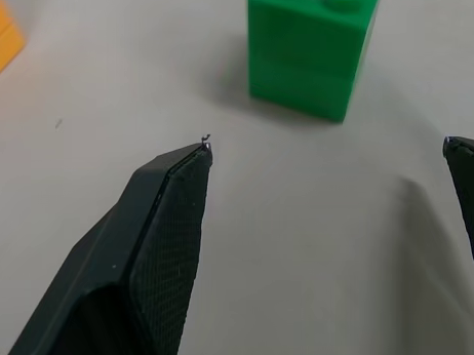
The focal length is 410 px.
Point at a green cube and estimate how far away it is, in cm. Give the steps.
Location: (317, 24)
Edges: (247, 5), (366, 40)
Apparent size = √((366 - 247)² + (40 - 5)²) = 124 px
True size ≈ 3.1 cm
Depth = focal length × true size / apparent size = 410 × 3.1 / 124 = 10.2 cm
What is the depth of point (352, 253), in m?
0.097
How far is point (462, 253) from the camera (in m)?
0.099
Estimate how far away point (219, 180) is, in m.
0.108
